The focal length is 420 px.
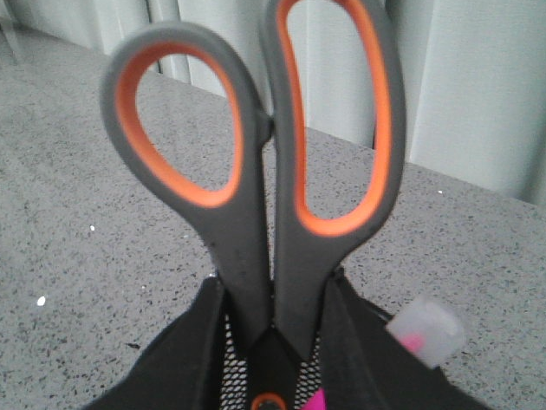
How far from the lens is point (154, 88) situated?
0.541 metres

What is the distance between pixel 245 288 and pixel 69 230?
0.258 m

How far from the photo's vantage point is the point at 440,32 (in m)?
0.302

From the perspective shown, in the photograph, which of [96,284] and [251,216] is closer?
[251,216]

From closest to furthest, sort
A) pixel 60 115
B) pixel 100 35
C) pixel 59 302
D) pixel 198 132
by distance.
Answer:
pixel 59 302 < pixel 198 132 < pixel 60 115 < pixel 100 35

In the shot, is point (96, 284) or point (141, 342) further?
point (96, 284)

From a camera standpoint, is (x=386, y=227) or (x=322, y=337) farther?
(x=386, y=227)

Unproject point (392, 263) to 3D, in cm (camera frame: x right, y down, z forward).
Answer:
(7.8, 3.8, 27.8)

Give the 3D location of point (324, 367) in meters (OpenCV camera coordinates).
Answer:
(0.013, 0.039, 0.105)

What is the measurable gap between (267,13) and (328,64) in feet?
0.978

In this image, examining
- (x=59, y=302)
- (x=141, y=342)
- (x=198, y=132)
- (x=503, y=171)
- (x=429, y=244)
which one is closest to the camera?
(x=141, y=342)

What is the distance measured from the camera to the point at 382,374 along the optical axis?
70mm

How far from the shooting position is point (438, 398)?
6.3cm

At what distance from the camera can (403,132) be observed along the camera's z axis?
0.315 ft

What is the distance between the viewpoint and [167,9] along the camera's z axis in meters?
0.508

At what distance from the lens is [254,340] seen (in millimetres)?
110

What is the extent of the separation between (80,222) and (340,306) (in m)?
0.282

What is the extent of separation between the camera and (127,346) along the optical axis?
0.236m

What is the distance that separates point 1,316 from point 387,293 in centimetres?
23.0

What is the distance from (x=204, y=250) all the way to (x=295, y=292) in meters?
0.199

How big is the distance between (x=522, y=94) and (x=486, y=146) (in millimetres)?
46

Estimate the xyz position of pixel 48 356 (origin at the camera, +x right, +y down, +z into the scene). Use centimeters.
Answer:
(-12.0, 8.1, 23.3)

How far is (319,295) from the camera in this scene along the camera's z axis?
10.4 centimetres
